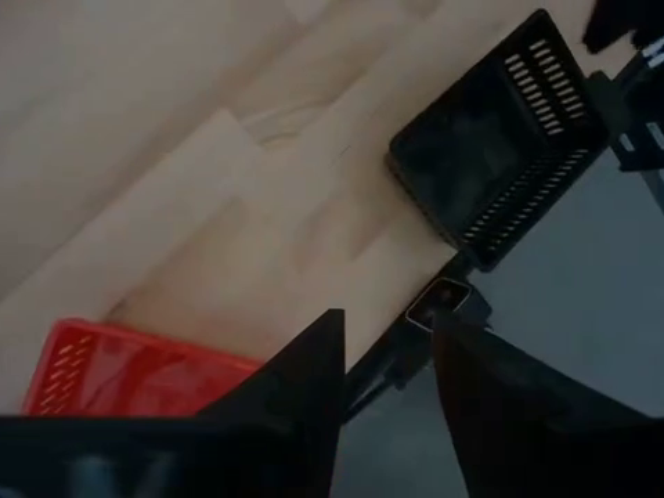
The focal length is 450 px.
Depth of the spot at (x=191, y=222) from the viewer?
0.29 metres.
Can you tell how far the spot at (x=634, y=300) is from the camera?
1.45 metres.
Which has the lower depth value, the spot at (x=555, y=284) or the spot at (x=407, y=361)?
The spot at (x=407, y=361).
